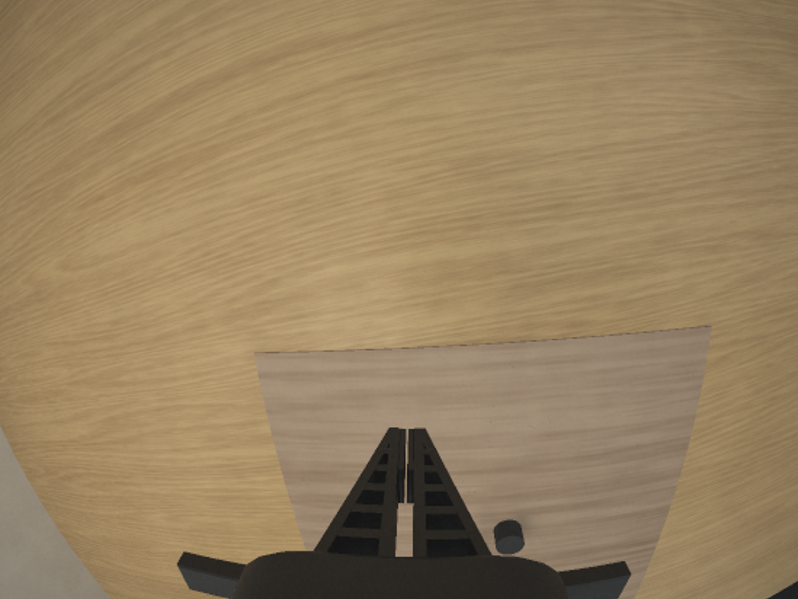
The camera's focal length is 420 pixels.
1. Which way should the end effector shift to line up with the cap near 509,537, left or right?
right
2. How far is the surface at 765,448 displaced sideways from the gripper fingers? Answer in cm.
right by 28.5cm
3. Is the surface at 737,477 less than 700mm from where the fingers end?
yep
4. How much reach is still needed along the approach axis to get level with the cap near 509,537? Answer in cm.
5.7cm
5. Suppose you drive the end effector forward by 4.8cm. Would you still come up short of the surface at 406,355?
yep
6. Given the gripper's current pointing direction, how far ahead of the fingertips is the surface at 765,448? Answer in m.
0.065m
